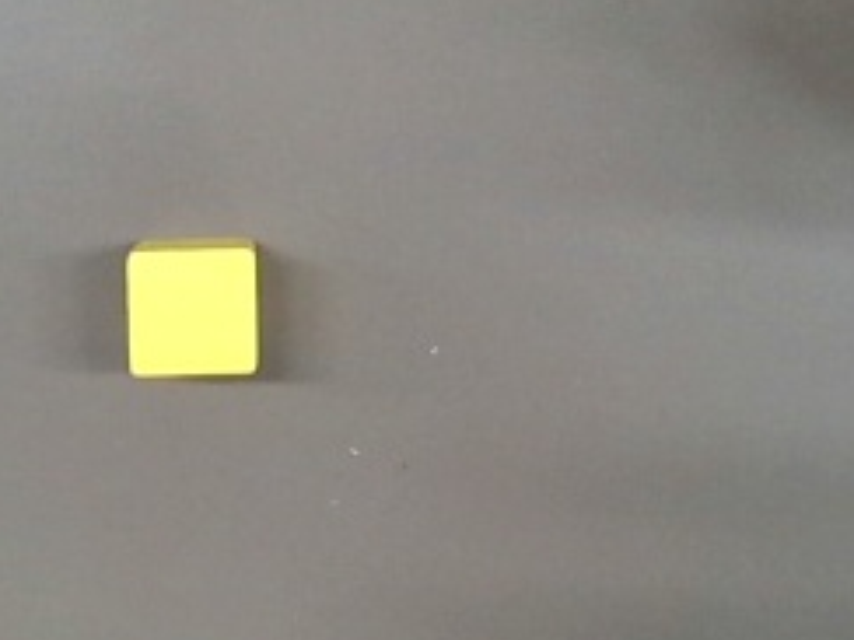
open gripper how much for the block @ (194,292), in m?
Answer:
Approximately 0.050 metres.
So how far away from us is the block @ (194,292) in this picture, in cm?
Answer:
52.5 centimetres.
